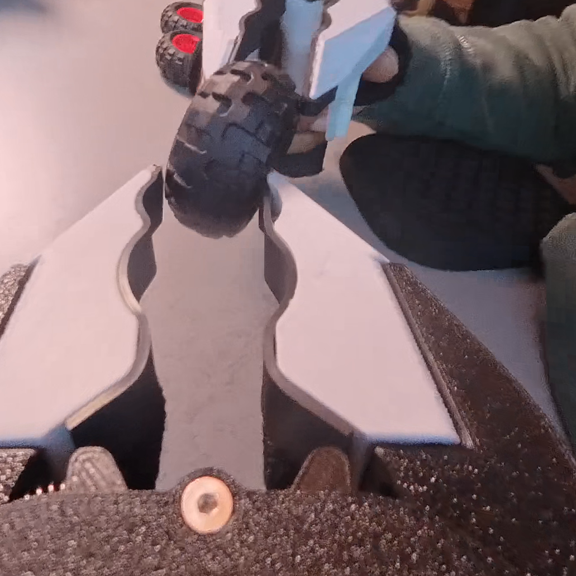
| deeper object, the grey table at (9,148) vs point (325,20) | grey table at (9,148) |
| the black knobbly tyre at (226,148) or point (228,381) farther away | point (228,381) |
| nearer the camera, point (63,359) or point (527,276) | point (63,359) |
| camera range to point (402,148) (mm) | 347 |
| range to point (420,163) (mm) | 342 |
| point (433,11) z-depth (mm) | 1064 |
